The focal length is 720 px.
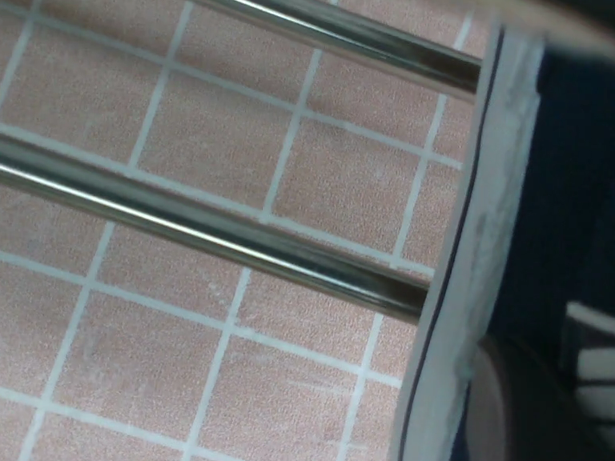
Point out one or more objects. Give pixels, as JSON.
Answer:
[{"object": "rack bar", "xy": [77, 186]}]

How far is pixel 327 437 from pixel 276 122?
0.352ft

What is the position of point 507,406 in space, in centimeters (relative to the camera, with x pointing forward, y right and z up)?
(9.3, 2.5, -2.2)

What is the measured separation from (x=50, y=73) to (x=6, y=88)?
1.5cm

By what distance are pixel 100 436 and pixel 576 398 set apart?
0.17 m

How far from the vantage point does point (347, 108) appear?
0.26m

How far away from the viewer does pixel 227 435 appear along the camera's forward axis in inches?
9.25

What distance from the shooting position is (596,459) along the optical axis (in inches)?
3.13

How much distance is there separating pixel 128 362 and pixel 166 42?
110 mm

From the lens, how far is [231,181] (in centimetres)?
24.6

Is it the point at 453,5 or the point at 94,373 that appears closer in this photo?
the point at 94,373

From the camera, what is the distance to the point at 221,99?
0.25 m

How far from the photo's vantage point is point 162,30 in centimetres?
24.8

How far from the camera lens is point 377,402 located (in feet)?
0.81

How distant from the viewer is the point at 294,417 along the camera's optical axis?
0.24 meters

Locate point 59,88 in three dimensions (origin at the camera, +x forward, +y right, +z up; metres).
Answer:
(0.239, -0.084, 0.048)

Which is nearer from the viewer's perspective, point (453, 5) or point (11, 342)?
point (11, 342)
